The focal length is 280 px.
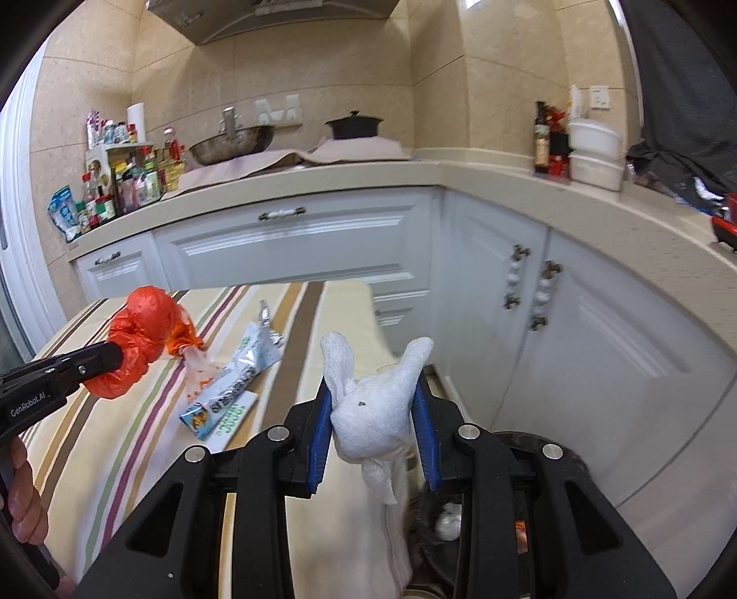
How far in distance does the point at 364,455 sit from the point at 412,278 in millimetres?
745

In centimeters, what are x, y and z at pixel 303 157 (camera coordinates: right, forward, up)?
(-17.3, 62.4, 38.2)

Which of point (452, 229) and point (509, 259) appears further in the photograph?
point (452, 229)

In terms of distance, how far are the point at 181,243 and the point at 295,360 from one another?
1.950 feet

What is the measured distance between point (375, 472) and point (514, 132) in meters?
0.963

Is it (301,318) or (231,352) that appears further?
(301,318)

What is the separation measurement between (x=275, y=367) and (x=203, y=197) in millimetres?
539

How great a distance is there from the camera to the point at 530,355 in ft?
1.457

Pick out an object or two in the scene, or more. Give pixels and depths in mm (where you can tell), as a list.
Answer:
- black lidded pot [353,124]: 776 mm
- range hood [276,14]
- steel wok [230,145]: 671 mm
- beige L-shaped countertop [322,180]: 613 mm

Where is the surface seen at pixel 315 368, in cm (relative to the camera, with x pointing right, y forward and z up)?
(-5.9, 28.8, -6.1)

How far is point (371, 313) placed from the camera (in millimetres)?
378

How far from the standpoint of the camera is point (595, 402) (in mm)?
286

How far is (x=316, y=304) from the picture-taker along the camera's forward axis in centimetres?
40.5

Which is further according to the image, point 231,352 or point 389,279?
point 389,279

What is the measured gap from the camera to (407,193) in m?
0.681

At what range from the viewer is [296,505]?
160 millimetres

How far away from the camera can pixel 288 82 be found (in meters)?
0.861

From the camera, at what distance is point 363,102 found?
3.201 ft
